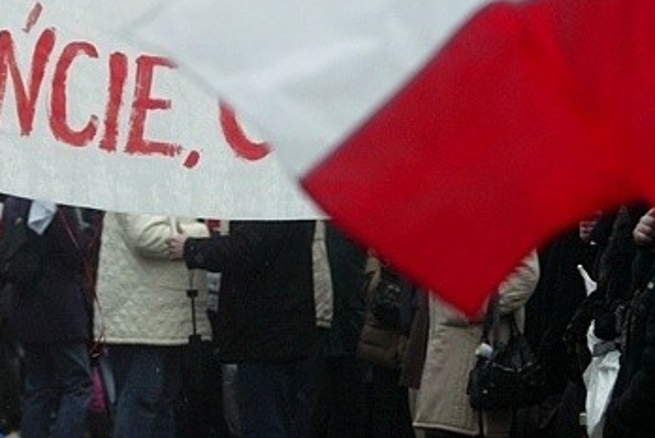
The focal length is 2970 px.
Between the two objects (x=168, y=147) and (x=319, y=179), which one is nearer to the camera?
(x=319, y=179)

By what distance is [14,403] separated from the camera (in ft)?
58.2

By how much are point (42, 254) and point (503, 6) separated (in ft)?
36.2

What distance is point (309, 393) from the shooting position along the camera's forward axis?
1435 centimetres

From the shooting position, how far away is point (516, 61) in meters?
4.54

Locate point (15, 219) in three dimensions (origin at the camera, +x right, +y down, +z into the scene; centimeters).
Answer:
(-162, 0, 1546)

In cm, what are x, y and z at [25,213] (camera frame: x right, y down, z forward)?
(-157, -3, 1538)

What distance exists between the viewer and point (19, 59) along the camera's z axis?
919 centimetres

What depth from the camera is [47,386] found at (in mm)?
15467

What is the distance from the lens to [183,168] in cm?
928

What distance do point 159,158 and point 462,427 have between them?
4263mm

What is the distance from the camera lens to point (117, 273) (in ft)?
49.7

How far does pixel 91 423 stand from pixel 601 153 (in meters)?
13.9

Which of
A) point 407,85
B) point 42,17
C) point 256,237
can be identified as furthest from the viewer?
point 256,237

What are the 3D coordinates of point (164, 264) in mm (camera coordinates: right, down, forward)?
(-828, 230, 15118)

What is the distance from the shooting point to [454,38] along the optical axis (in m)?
4.51

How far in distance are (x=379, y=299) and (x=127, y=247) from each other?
4.31ft

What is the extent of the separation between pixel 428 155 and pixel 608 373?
16.2ft

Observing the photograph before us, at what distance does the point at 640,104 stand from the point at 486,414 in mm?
8767

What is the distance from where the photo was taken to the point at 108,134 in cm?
919

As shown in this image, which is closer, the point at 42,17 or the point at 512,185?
the point at 512,185

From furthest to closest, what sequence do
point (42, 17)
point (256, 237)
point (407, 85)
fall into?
1. point (256, 237)
2. point (42, 17)
3. point (407, 85)
